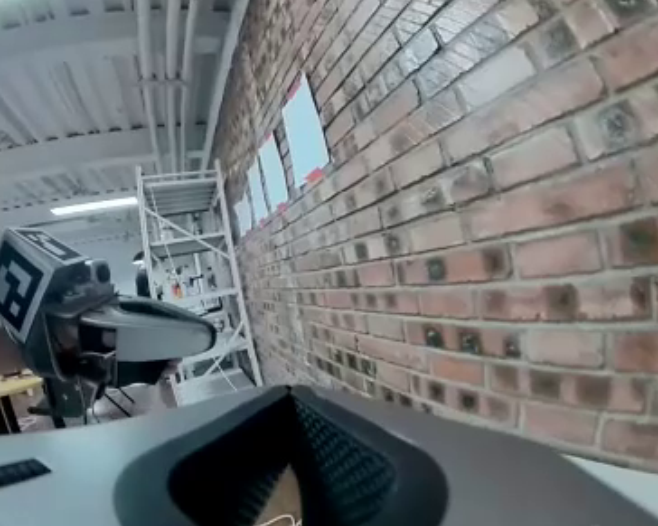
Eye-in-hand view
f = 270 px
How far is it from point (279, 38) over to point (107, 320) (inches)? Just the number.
40.6
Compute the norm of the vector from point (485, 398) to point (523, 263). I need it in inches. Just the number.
9.3
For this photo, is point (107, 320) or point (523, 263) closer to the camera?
point (107, 320)
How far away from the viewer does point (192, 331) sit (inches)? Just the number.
7.6
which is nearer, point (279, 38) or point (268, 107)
point (279, 38)
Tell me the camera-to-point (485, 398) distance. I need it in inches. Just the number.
16.1
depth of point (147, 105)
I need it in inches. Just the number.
64.0
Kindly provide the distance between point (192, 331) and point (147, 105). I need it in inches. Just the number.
90.7
